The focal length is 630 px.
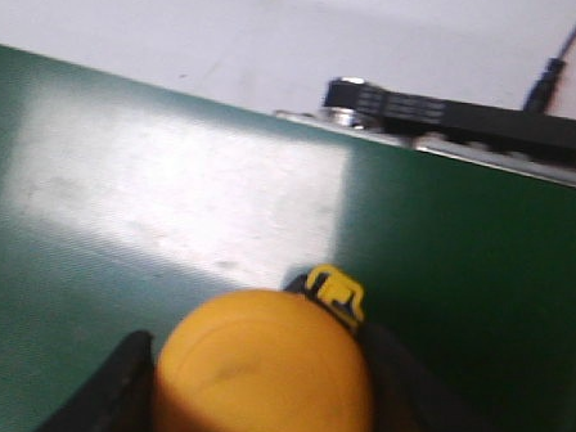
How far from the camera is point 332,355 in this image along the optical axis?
9.6 centimetres

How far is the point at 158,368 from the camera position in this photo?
0.099 metres

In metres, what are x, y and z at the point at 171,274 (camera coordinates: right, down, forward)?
(-0.040, 0.020, 0.216)

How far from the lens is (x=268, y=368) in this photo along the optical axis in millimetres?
94

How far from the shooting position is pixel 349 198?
214mm

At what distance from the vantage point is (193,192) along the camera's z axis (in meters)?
0.219

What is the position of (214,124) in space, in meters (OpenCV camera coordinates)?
(-0.026, -0.032, 0.220)

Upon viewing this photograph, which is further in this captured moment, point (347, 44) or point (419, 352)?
point (347, 44)

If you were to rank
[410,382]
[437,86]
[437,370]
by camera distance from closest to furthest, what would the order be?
1. [410,382]
2. [437,370]
3. [437,86]

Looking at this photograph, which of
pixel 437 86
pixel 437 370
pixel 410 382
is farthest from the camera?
pixel 437 86

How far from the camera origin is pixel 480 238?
0.209m

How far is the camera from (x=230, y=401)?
0.093 meters

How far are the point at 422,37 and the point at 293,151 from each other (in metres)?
0.113

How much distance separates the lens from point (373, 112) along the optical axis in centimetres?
24.1

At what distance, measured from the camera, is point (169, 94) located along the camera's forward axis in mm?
222

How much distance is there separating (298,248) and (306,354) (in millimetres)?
120

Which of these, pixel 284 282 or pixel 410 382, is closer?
pixel 410 382

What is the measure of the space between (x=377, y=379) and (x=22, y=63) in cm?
18.9

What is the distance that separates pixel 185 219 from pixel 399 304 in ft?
0.253

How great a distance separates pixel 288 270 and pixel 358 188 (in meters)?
0.036

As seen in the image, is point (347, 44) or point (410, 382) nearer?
point (410, 382)

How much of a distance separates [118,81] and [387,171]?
100 mm

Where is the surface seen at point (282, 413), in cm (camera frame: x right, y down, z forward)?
(-0.1, 2.9, 9.3)
